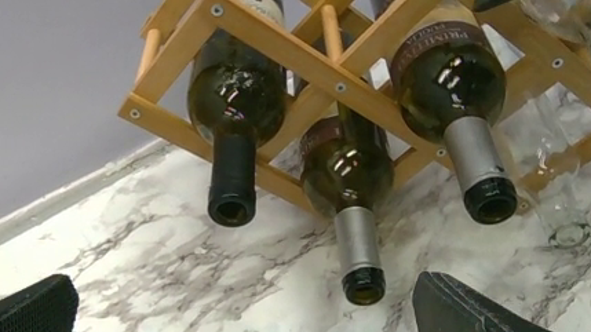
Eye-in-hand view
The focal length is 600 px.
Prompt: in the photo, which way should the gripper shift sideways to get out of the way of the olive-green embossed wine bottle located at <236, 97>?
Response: right

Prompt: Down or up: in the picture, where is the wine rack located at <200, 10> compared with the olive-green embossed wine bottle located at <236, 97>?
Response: up

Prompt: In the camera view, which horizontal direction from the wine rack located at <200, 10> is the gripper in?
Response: right

